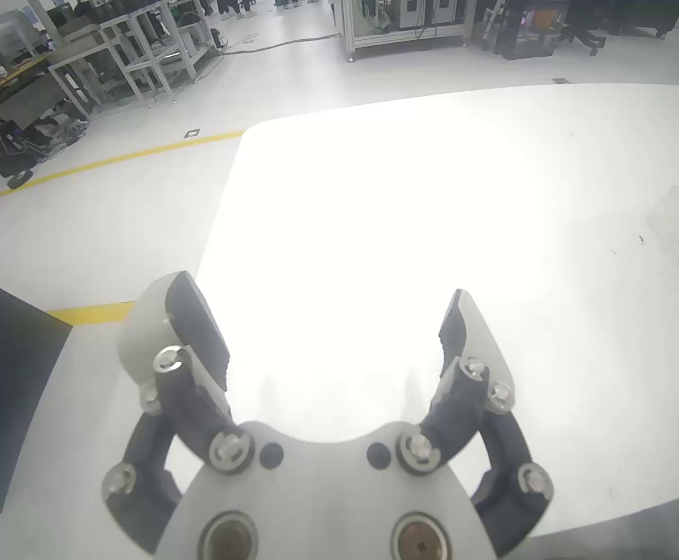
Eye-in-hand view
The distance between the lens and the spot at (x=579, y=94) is 0.41 meters.
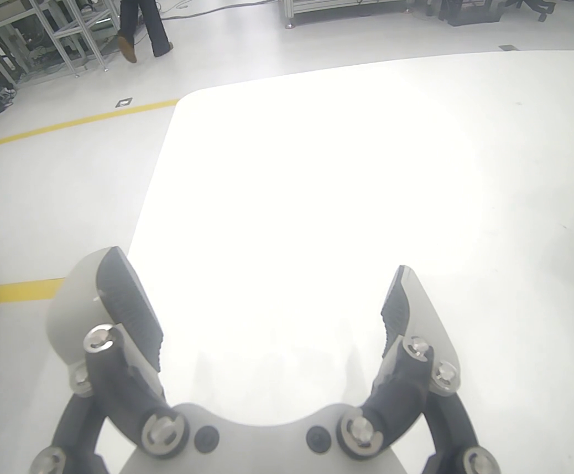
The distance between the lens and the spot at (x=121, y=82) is 2.50 meters.
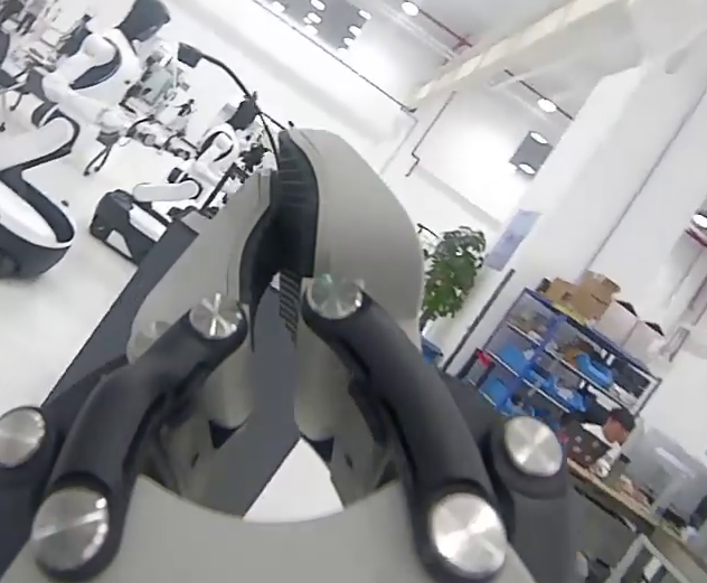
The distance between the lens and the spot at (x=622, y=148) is 4.78 meters.
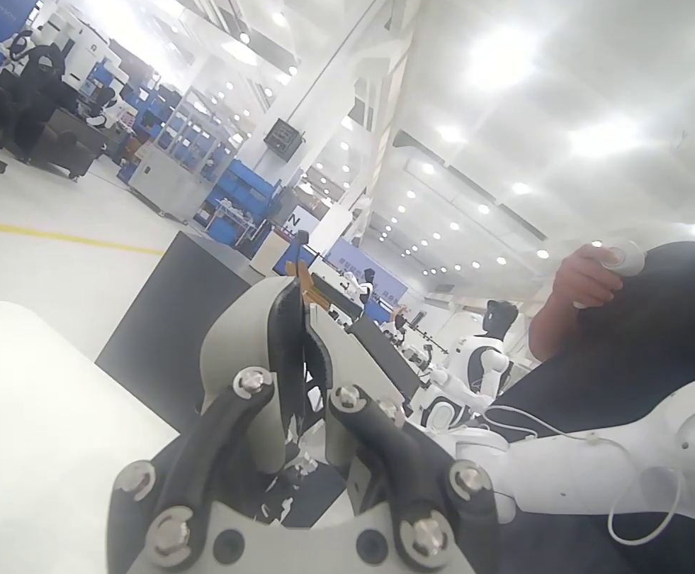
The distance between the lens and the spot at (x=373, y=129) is 5.98 meters.
